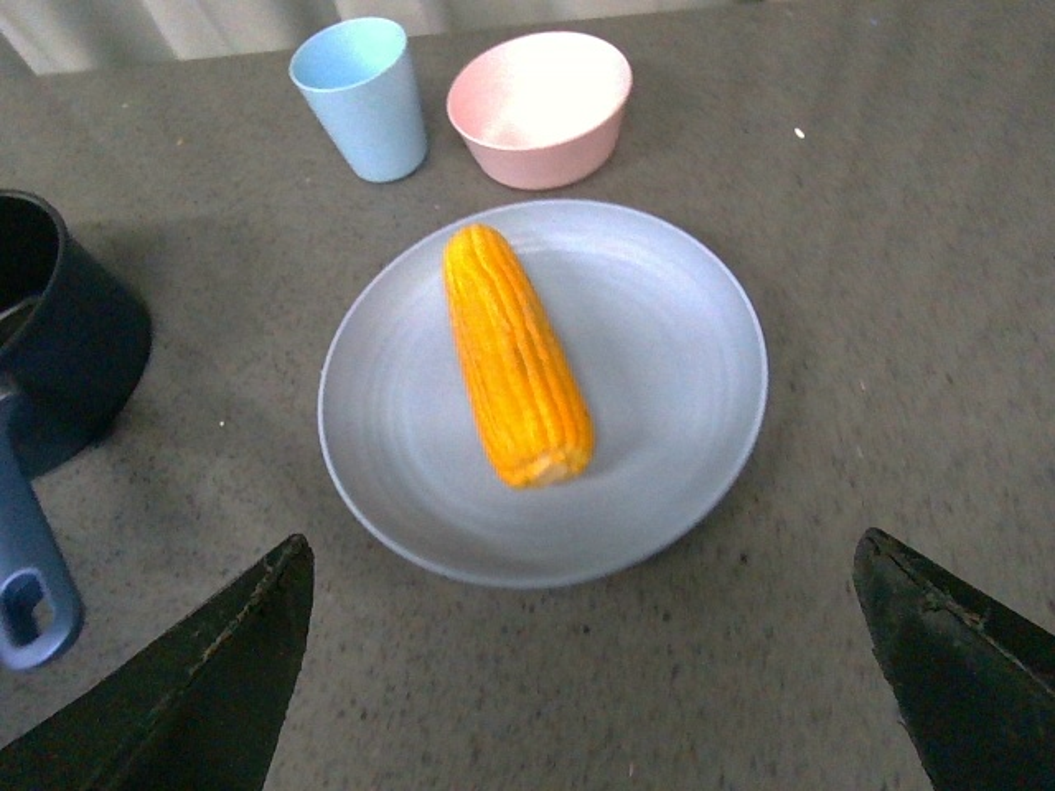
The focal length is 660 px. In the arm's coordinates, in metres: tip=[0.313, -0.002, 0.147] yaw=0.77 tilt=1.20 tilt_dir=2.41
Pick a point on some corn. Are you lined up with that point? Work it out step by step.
Corn: at (525, 399)
Where the gripper would land if lowered straight down: (628, 776)
Offset right in the image ~ -0.031 m
Offset up in the image ~ 0.139 m
Image right, in the arm's axes = (cos(yaw), sin(yaw)) = (cos(0.77), sin(0.77)) = (0.718, 0.696)
Image up, in the arm's axes = (-sin(yaw), cos(yaw)) = (-0.696, 0.718)
Move = offset right * image right + offset up * image up = -0.031 * (0.718, 0.696) + 0.139 * (-0.696, 0.718) = (-0.119, 0.078) m
Goal = tip + move = (0.313, -0.002) + (-0.119, 0.078) = (0.194, 0.076) m
Distance to move = sqrt((-0.119)**2 + 0.078**2) = 0.142 m
Lined up (within 0.02 m)? 0.142 >= 0.02, so no
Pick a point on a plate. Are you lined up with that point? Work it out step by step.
Plate: at (656, 328)
Where the gripper would land if lowered straight down: (628, 776)
Offset right in the image ~ 0.034 m
Offset up in the image ~ 0.208 m
Image right, in the arm's axes = (cos(yaw), sin(yaw)) = (cos(0.77), sin(0.77)) = (0.718, 0.696)
Image up, in the arm's axes = (-sin(yaw), cos(yaw)) = (-0.696, 0.718)
Move = offset right * image right + offset up * image up = 0.034 * (0.718, 0.696) + 0.208 * (-0.696, 0.718) = (-0.120, 0.173) m
Goal = tip + move = (0.313, -0.002) + (-0.120, 0.173) = (0.193, 0.171) m
Distance to move = sqrt((-0.120)**2 + 0.173**2) = 0.211 m
Lined up (within 0.02 m)? 0.211 >= 0.02, so no
